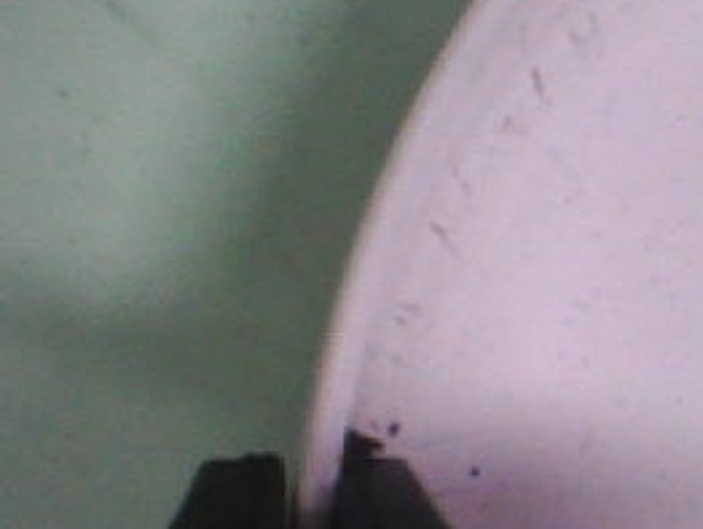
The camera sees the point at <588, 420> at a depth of 0.16 m.
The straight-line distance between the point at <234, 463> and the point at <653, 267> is 0.07 m.
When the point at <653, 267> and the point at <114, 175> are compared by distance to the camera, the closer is the point at <114, 175>.
